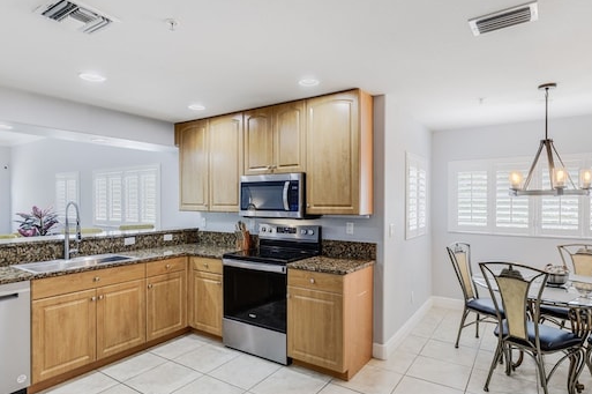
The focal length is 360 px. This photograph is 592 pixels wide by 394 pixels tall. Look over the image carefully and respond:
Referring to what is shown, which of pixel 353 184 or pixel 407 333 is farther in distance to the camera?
pixel 407 333

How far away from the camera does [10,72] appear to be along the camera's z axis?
2.73 meters

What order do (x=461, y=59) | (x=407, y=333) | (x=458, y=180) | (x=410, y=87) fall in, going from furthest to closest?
(x=458, y=180), (x=407, y=333), (x=410, y=87), (x=461, y=59)

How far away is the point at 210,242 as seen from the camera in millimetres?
4534

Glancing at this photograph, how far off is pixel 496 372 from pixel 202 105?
146 inches

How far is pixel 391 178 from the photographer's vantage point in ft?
11.5

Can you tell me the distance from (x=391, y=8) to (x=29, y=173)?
8.96 meters

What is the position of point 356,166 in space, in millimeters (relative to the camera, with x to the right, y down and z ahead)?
(529, -262, 3150)

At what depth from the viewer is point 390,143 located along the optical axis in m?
3.49

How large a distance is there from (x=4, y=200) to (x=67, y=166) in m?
2.69

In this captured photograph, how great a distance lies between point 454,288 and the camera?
15.7 ft

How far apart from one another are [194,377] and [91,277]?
1196 mm

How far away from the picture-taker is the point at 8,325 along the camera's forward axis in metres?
2.50

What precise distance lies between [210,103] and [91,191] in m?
4.29

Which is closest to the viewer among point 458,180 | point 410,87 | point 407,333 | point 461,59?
point 461,59

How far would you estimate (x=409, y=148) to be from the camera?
4.03m

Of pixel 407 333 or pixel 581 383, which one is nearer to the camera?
pixel 581 383

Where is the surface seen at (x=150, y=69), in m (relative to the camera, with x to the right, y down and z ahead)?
(-1.11, -0.97, 2.74)

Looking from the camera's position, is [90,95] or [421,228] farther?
[421,228]

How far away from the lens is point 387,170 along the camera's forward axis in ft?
11.1

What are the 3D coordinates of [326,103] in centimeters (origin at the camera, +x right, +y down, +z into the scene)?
(28, -86, 332)

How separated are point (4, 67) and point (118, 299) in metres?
2.03

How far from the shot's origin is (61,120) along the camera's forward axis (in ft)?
11.2
